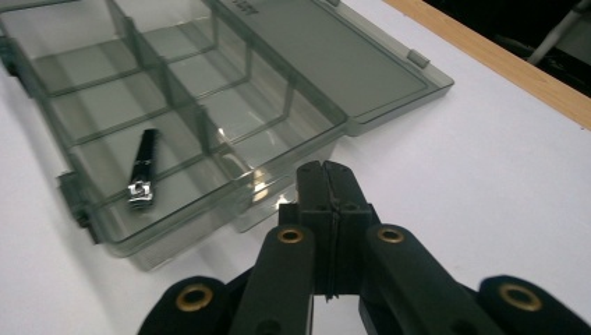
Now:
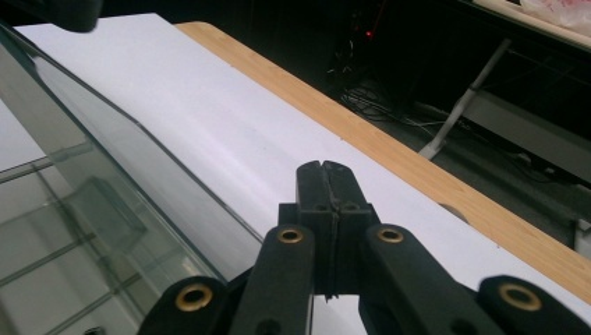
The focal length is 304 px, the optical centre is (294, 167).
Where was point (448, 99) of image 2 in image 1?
[537, 34]
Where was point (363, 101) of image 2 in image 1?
hidden
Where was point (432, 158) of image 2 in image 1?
hidden
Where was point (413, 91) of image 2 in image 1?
[495, 19]
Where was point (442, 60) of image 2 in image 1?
out of view
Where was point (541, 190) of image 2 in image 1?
out of view
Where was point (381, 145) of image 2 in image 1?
[450, 32]
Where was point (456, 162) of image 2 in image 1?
hidden
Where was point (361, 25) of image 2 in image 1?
out of view
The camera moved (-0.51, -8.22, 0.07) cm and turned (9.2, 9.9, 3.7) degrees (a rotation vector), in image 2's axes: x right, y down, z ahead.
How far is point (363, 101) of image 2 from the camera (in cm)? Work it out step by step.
Same point in image 1: hidden, so can't triangulate
Depth by eye: about 182.8 cm
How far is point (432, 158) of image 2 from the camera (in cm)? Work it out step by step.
Same point in image 1: hidden, so can't triangulate
Depth by eye: about 156.4 cm
